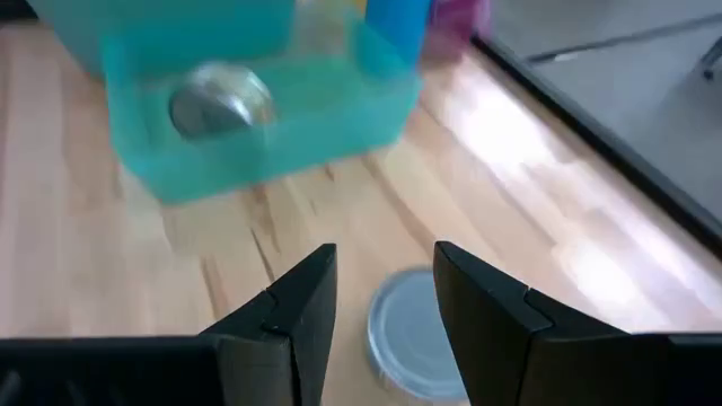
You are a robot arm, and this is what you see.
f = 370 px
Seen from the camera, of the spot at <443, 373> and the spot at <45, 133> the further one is the spot at <45, 133>.
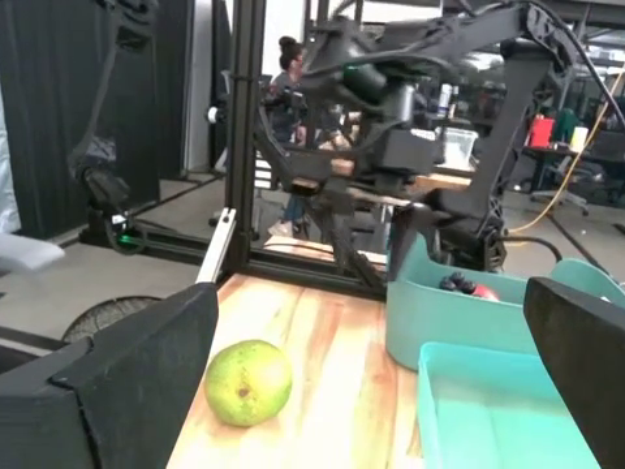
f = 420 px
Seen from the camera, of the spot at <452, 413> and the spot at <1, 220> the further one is the spot at <1, 220>.
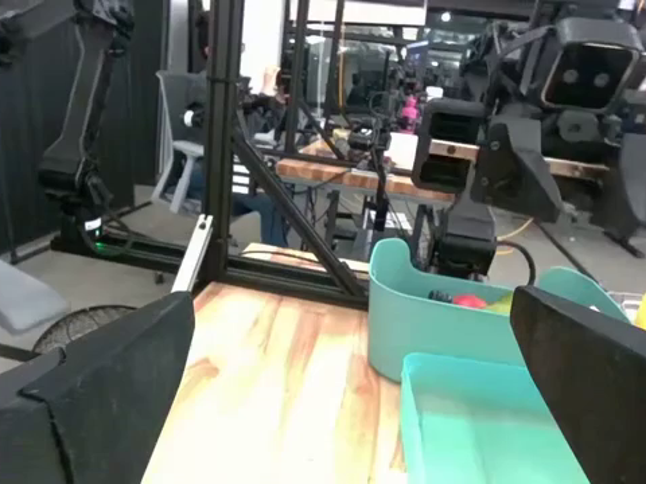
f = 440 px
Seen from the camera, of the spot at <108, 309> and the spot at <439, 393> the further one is the spot at <108, 309>.
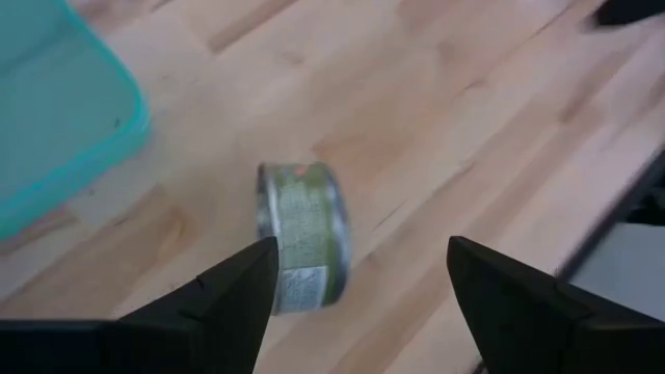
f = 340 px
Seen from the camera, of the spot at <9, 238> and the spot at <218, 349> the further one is the spot at <9, 238>.
